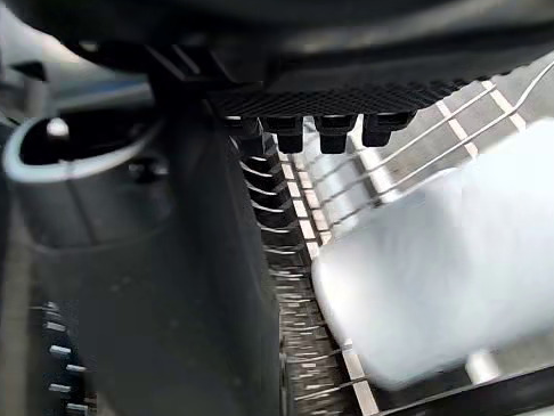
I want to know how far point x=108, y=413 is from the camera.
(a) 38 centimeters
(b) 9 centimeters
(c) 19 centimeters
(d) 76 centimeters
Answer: c
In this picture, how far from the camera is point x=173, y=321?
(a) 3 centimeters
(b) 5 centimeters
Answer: b
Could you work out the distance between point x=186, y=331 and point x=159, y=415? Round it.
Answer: 2 centimeters.
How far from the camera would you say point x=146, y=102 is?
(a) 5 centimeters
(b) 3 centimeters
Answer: a
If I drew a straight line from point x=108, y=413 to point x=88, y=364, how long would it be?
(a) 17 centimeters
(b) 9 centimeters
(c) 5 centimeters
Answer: a
